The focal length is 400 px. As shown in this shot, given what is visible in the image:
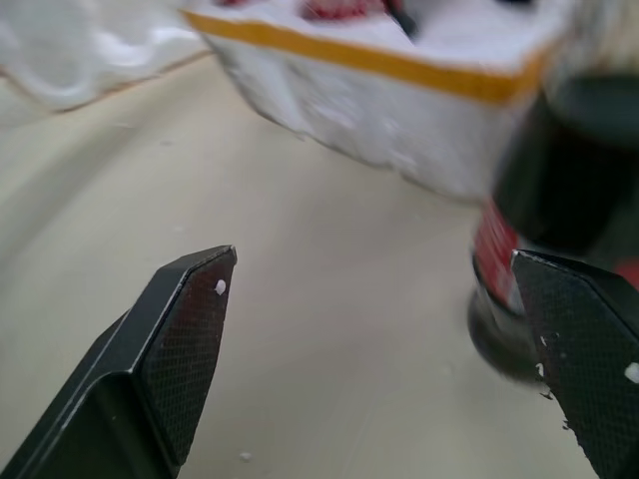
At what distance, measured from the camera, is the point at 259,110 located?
31.8cm

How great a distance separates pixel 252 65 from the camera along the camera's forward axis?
0.27 metres

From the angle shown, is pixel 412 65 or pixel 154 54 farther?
pixel 154 54

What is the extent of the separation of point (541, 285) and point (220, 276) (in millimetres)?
72

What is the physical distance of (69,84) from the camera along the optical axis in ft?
1.46

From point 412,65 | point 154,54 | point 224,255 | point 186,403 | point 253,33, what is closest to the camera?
point 186,403

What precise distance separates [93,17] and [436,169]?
399 mm

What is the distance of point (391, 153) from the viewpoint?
0.787ft

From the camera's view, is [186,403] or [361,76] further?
[361,76]

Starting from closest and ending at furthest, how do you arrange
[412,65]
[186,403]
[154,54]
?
1. [186,403]
2. [412,65]
3. [154,54]

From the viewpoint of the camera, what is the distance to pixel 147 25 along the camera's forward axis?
16.57 inches

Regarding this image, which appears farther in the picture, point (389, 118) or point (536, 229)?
point (389, 118)

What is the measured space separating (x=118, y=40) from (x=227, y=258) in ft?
1.45

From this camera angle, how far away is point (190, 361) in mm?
72

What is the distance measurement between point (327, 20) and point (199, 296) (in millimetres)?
195

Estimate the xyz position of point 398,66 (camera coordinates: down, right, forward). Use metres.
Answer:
(-0.080, 0.039, 0.181)

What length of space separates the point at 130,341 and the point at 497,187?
0.344ft

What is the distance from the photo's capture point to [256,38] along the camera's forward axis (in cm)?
24.0

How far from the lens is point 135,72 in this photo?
0.45m

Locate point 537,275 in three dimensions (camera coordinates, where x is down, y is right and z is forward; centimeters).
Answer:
(0.8, 5.1, 8.9)

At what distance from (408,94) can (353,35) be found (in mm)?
40

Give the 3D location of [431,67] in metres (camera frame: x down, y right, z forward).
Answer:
(-0.074, 0.051, 0.169)

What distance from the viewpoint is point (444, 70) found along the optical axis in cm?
16.6
